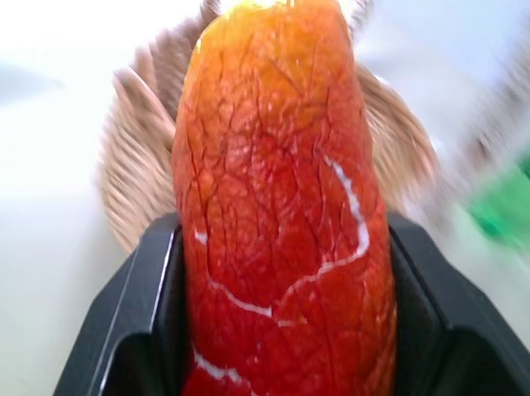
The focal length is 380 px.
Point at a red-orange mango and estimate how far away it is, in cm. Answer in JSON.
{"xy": [283, 220], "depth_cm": 6.1}
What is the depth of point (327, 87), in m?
0.070
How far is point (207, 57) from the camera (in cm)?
7.4
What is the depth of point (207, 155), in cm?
6.8
